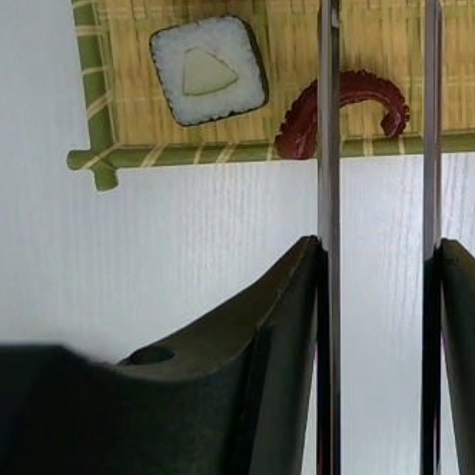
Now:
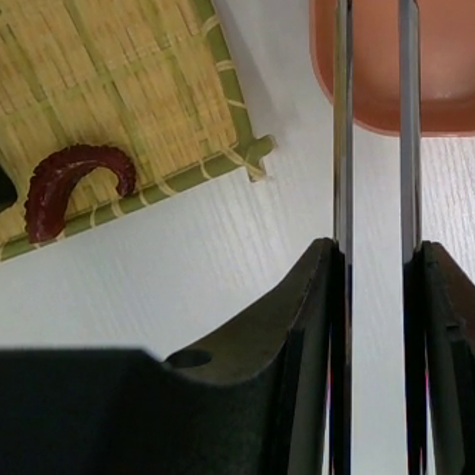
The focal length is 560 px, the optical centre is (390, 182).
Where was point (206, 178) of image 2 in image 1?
out of view
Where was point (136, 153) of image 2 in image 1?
[411, 98]
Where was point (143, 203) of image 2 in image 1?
[399, 151]
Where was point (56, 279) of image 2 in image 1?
[261, 197]
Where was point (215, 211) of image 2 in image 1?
[454, 180]
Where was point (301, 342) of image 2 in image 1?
on the gripper
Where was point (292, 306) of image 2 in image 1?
on the gripper
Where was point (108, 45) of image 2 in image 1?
out of view
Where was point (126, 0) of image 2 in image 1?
out of view
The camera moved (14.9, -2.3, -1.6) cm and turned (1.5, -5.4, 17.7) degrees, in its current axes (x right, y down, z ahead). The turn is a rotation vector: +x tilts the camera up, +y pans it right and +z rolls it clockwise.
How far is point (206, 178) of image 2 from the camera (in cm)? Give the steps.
Match in image 1: out of view, so can't triangulate
Depth ≈ 26.8 cm
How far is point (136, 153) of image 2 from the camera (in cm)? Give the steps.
Match in image 1: (411, 98)
Lens distortion: small
With the camera's turn undone = (411, 98) rotated by (-1.5, 5.4, -17.7) degrees = (439, 102)
Shift in x = 439 - 136 = 303 px
Pixels from centre = 439 - 390 = 49 px
Depth = (focal length · move right - pixels from centre · move ahead) / shift = (560 · 14.9 - 49 · (-1.6)) / 303 = (8344 - (-78.4)) / 303 = 8422.4 / 303 = 27.8 cm
